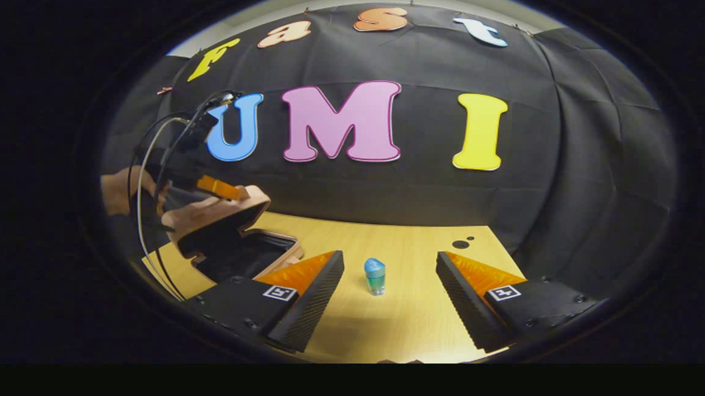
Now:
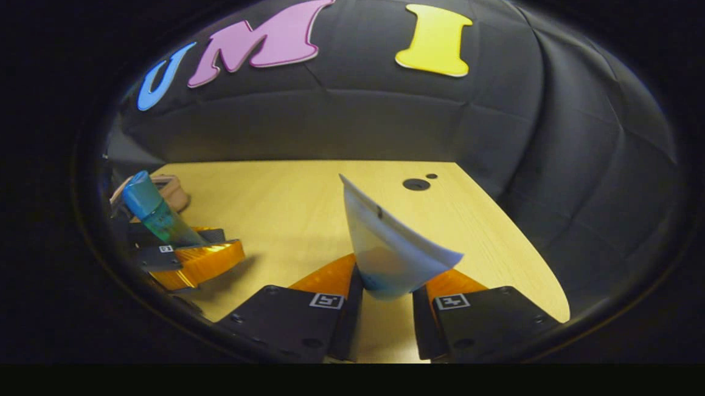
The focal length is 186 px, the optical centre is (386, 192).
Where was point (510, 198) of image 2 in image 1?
[527, 247]
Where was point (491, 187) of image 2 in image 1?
[513, 240]
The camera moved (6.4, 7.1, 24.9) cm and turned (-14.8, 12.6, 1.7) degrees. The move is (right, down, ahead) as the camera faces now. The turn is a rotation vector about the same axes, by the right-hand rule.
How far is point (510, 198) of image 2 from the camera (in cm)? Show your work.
Same point in image 1: (527, 247)
Lens distortion: too large to triangulate
Depth ≈ 58.4 cm
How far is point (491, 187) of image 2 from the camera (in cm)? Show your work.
Same point in image 1: (513, 240)
Lens distortion: too large to triangulate
Depth ≈ 61.2 cm
